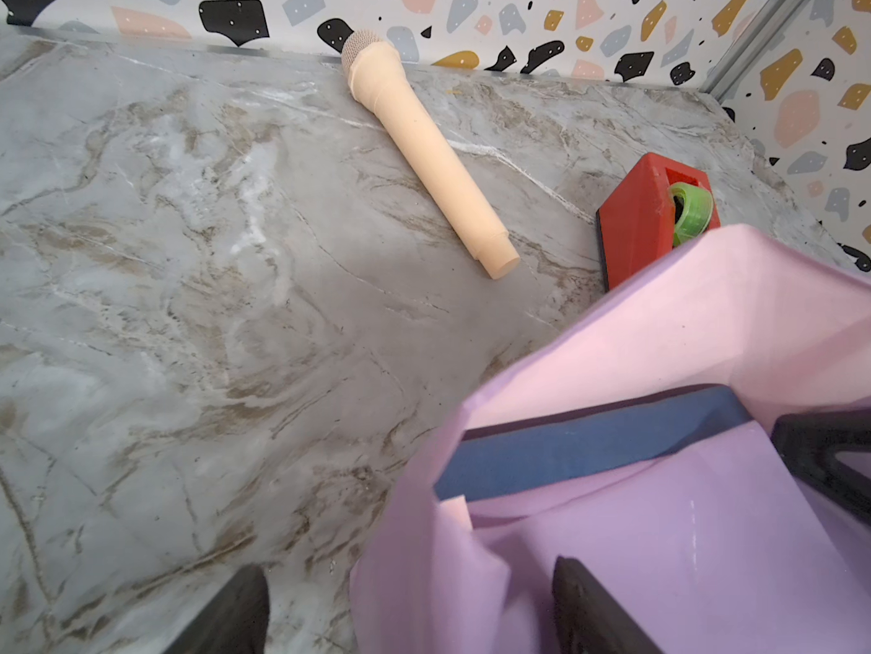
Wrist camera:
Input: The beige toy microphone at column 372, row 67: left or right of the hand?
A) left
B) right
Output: A)
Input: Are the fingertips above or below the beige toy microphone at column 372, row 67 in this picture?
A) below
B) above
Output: A)
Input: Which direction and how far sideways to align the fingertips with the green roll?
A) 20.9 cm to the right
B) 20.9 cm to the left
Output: A)
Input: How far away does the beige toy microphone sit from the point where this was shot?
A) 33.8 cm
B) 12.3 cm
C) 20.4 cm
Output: A)
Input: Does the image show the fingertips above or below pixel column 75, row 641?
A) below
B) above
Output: B)
